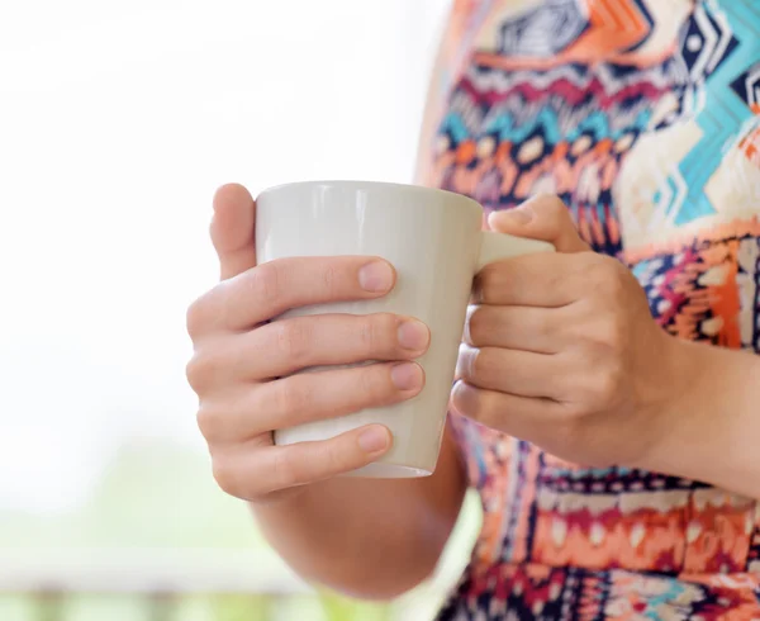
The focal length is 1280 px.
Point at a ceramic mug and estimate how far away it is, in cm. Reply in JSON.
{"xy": [421, 288], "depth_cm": 47.3}
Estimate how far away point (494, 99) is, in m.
0.693
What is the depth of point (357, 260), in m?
0.459
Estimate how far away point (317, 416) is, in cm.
47.2
